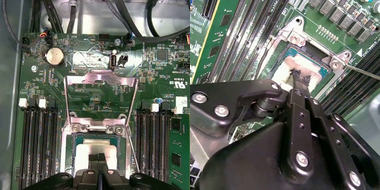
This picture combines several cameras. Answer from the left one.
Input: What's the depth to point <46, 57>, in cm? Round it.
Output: roughly 18 cm
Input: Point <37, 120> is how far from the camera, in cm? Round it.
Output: roughly 17 cm
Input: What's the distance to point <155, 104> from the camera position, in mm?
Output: roughly 159 mm
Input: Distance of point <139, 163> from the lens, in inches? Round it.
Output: roughly 7 in
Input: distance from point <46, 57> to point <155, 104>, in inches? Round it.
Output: roughly 5 in
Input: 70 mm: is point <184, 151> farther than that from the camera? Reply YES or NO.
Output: YES
